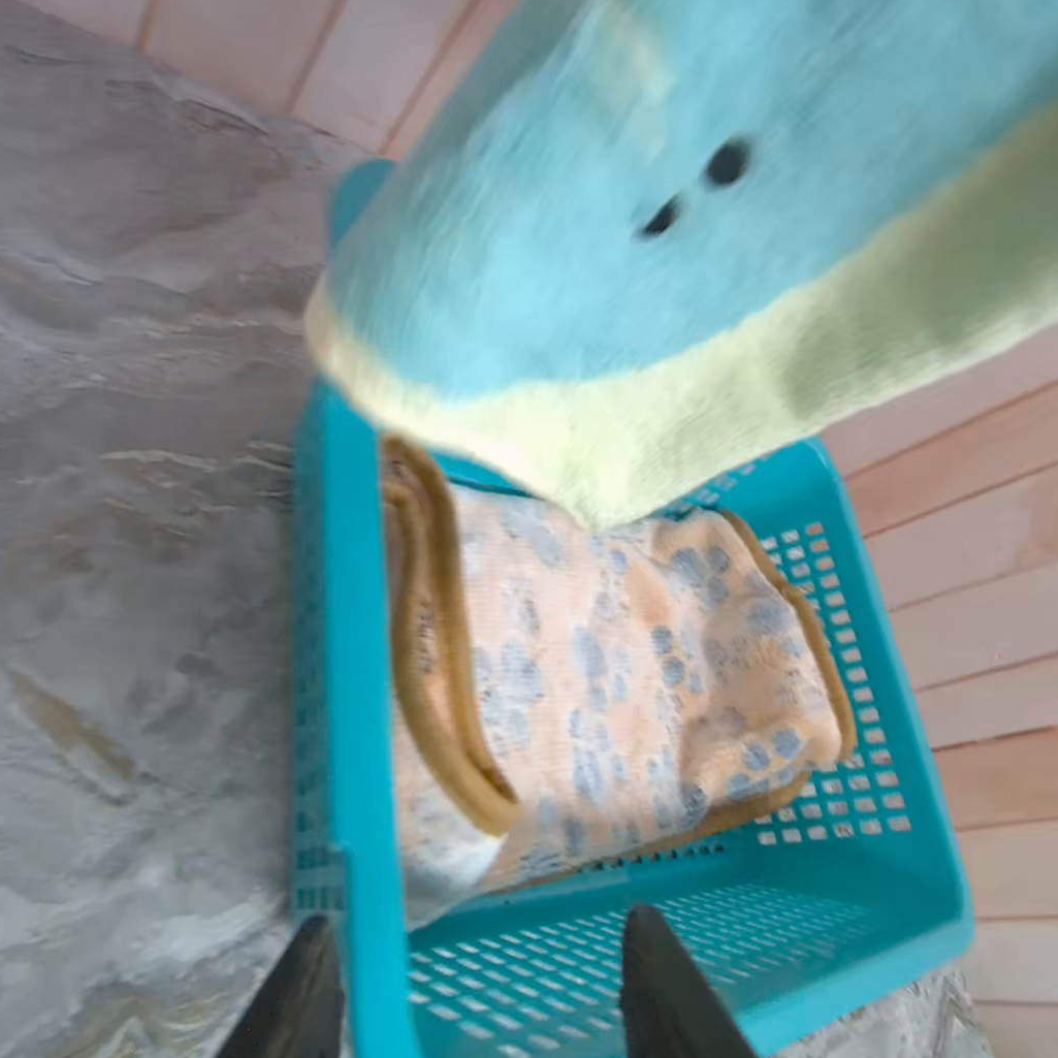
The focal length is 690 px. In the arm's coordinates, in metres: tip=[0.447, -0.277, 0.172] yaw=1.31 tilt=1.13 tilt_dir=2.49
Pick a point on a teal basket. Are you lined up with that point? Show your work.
Teal basket: pixel (792, 918)
Where the gripper would land if it went straight down: (129, 971)
Error right in the picture ~ 0.262 m
Error up in the picture ~ 0.019 m
Picture right, in the arm's axes = (cos(yaw), sin(yaw)) = (cos(1.31), sin(1.31)) = (0.258, 0.966)
Picture up, in the arm's axes = (-sin(yaw), cos(yaw)) = (-0.966, 0.258)
Move = error right * picture right + error up * picture up = 0.262 * (0.258, 0.966) + 0.019 * (-0.966, 0.258) = (0.049, 0.258) m
Target = tip + move = (0.447, -0.277) + (0.049, 0.258) = (0.496, -0.019) m
Distance to move = sqrt(0.049**2 + 0.258**2) = 0.263 m
Lined up (within 0.02 m)? 0.263 >= 0.02, so no
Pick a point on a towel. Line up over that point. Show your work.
Towel: pixel (619, 691)
Where the gripper would land if it went straight down: (129, 971)
Error right in the picture ~ 0.201 m
Error up in the picture ~ 0.115 m
Picture right, in the arm's axes = (cos(yaw), sin(yaw)) = (cos(1.31), sin(1.31)) = (0.258, 0.966)
Picture up, in the arm's axes = (-sin(yaw), cos(yaw)) = (-0.966, 0.258)
Move = error right * picture right + error up * picture up = 0.201 * (0.258, 0.966) + 0.115 * (-0.966, 0.258) = (-0.059, 0.224) m
Target = tip + move = (0.447, -0.277) + (-0.059, 0.224) = (0.388, -0.053) m
Distance to move = sqrt((-0.059)**2 + 0.224**2) = 0.232 m
Already lined up (within 0.02 m)? 0.232 >= 0.02, so no
